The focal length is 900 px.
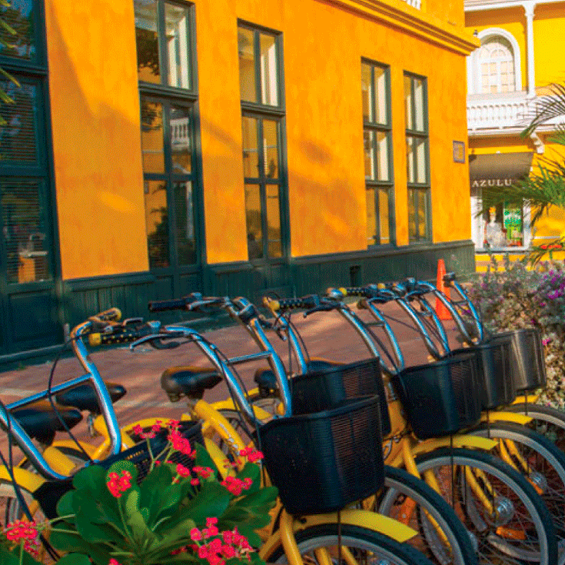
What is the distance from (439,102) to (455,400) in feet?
49.8

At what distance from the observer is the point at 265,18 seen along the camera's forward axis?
1263 cm

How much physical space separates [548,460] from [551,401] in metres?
1.21

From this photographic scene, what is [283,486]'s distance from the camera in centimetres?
244

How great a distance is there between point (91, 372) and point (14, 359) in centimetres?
659

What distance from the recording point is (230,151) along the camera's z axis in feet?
38.6

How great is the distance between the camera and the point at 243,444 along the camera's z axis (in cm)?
292

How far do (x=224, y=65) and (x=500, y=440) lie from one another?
8880 mm

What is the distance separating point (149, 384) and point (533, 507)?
526cm

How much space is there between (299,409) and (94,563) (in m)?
1.25

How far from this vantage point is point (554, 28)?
25440 mm

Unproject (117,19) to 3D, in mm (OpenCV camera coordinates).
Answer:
(-1827, -2919, 10128)

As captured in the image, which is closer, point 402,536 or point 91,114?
point 402,536

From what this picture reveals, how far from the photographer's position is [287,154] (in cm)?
1299

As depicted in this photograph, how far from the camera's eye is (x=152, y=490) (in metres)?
1.83

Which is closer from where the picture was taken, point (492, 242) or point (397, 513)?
point (397, 513)

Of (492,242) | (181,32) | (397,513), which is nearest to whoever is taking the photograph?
(397,513)

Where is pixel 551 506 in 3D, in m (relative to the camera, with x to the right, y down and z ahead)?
(1.14, 0.95, 3.75)

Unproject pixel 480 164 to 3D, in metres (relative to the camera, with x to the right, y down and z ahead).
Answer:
(5.59, -3.32, 25.39)

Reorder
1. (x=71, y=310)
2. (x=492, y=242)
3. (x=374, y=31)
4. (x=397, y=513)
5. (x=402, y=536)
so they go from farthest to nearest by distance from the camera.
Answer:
(x=492, y=242)
(x=374, y=31)
(x=71, y=310)
(x=397, y=513)
(x=402, y=536)

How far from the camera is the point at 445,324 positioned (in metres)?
11.3

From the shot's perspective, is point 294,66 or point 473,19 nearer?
point 294,66

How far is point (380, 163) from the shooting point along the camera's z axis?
15711 millimetres
